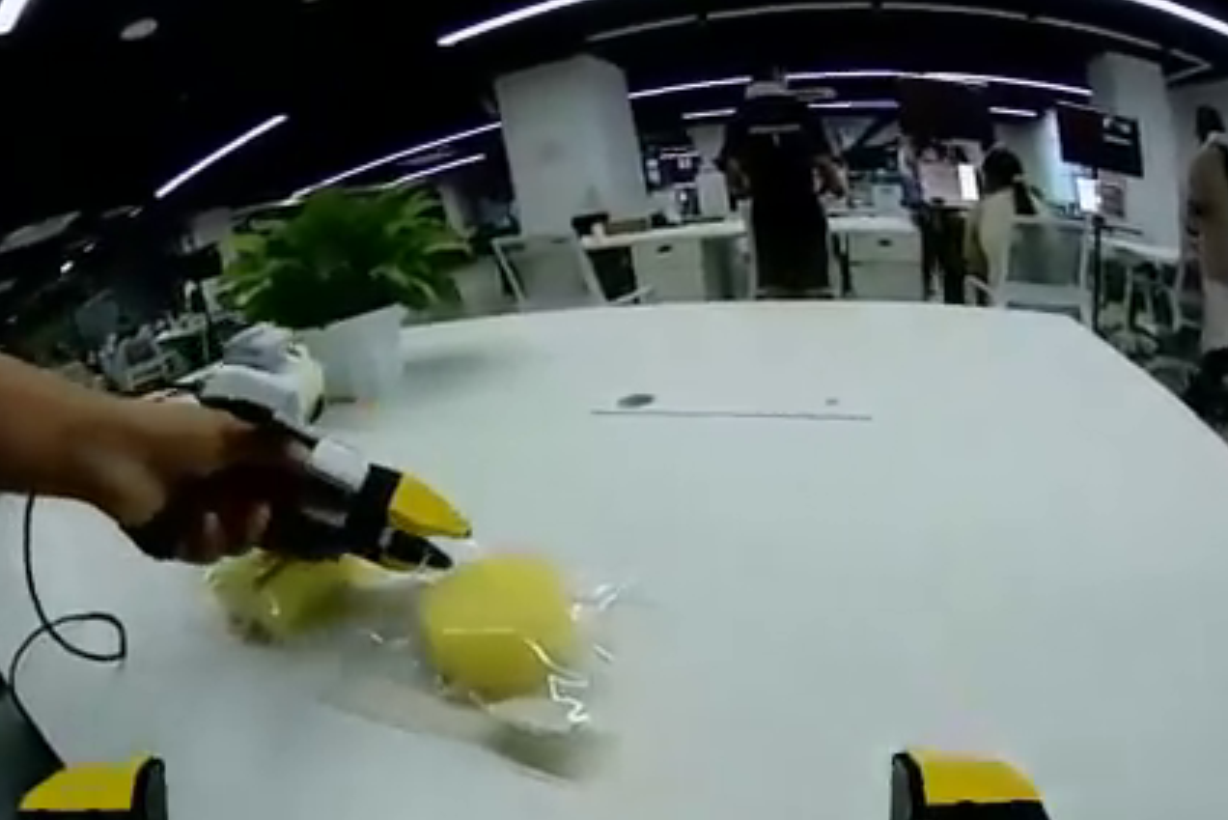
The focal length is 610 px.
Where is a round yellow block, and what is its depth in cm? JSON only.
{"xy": [496, 621], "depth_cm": 28.9}
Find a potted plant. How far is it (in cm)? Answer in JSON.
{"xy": [340, 268], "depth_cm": 77.5}
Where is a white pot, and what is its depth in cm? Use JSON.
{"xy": [360, 349], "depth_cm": 83.0}
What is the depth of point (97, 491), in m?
0.271
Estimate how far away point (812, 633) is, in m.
0.288
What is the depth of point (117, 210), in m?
4.439
